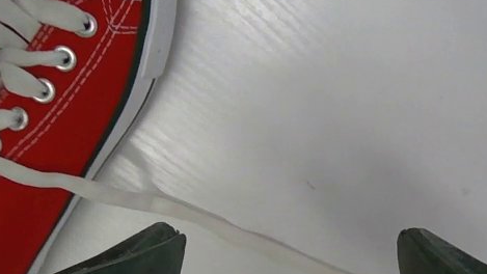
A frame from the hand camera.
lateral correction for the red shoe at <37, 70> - Left.
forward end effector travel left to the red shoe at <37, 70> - 0.07 m.
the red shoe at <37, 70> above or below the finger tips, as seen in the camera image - Above.
